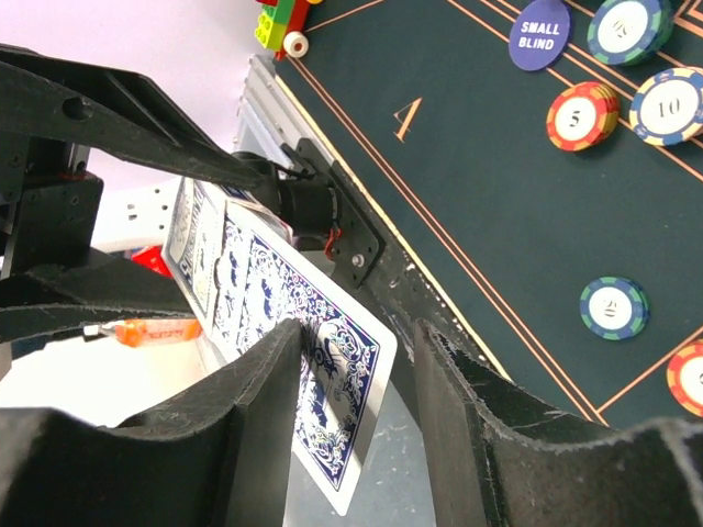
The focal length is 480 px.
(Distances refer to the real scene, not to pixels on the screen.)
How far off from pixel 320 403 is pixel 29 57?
15.6cm

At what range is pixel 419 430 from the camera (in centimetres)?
45.3

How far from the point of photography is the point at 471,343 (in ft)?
1.31

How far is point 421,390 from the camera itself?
5.40 inches

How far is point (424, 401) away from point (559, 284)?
23.9 cm

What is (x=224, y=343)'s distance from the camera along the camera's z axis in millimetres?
197

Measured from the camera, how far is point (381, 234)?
48.8 centimetres

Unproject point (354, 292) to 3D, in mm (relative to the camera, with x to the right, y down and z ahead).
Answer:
(3, 32, 529)

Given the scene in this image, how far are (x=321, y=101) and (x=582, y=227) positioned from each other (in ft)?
1.16

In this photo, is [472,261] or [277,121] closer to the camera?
[472,261]

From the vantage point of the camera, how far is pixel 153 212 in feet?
1.45

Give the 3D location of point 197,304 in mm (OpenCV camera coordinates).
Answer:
(-72, 19, 223)

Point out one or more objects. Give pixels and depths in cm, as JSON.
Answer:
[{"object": "outermost card", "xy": [260, 286], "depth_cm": 16.8}]

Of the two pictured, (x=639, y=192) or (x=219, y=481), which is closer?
(x=219, y=481)

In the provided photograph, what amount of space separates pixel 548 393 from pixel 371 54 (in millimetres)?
358

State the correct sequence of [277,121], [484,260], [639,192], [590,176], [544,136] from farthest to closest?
[277,121] > [484,260] > [544,136] > [590,176] > [639,192]

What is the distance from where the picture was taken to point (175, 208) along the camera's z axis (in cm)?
24.7

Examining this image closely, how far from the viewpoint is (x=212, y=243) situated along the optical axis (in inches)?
8.04
